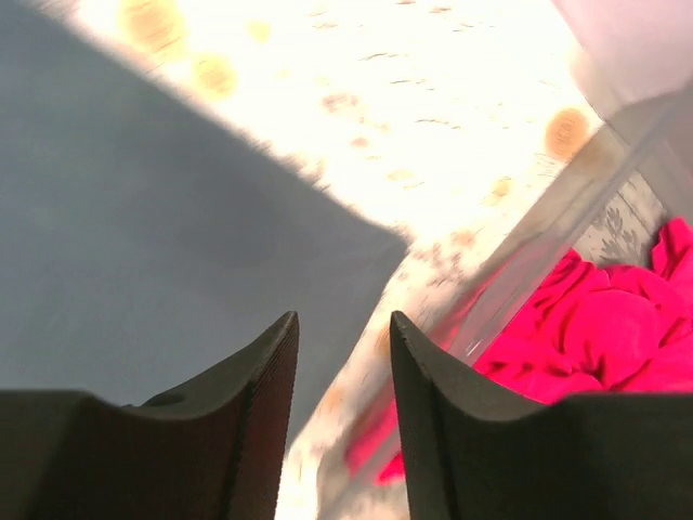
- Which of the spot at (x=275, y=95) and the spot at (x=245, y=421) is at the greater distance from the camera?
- the spot at (x=275, y=95)
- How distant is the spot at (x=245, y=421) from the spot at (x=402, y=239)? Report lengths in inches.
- 9.7 inches
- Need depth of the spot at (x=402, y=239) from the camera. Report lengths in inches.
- 12.1 inches
